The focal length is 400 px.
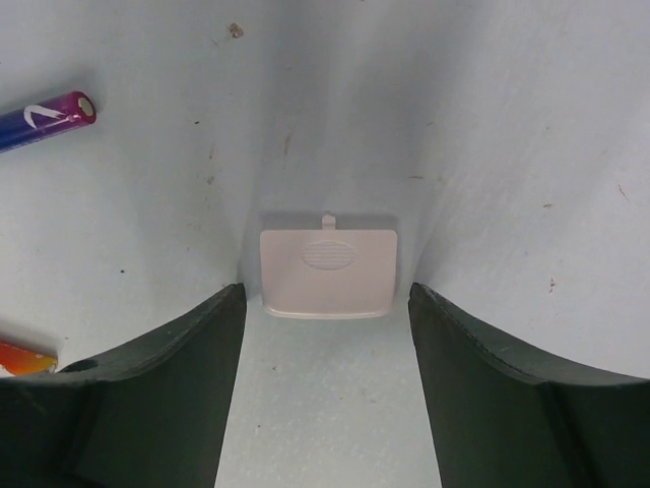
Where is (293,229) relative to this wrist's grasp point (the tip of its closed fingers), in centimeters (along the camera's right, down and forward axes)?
(-1.2, -2.3, -0.5)

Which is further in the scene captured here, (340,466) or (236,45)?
(340,466)

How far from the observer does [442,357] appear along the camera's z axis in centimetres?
10.7

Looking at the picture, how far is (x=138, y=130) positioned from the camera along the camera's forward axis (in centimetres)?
13.1

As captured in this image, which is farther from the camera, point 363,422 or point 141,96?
point 363,422

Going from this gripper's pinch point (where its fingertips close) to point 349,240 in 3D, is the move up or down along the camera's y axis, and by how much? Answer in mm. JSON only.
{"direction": "up", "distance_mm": 19}

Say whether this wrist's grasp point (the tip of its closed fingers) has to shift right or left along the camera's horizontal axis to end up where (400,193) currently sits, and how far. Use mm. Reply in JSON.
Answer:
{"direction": "right", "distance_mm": 26}

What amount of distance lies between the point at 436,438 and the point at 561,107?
0.370 feet

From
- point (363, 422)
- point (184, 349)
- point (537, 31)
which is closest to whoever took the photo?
point (184, 349)

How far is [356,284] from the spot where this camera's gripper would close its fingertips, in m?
0.013

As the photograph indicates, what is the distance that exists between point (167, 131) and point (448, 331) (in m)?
0.107

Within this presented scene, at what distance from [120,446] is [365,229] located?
0.333ft

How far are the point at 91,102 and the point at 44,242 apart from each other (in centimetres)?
5.6

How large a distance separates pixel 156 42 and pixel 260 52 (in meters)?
0.032

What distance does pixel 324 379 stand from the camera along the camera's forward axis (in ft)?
0.559

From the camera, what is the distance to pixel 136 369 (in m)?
0.072

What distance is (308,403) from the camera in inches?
6.90

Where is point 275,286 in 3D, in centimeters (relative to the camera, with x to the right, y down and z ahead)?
(-2.1, 1.5, 15.3)

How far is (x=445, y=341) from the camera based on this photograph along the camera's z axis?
0.104 meters

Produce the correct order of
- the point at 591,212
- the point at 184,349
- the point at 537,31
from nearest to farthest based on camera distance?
the point at 184,349
the point at 537,31
the point at 591,212

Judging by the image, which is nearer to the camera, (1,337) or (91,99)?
(91,99)

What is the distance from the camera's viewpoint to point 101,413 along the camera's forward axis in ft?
0.187

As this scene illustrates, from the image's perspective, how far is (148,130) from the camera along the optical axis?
0.429 feet

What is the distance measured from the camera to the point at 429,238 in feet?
0.481

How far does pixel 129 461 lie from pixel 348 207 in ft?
0.324

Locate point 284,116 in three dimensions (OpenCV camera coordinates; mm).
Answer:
(-15, -43, 130)

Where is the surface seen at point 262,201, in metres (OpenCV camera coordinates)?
(-0.024, -0.016, 0.141)
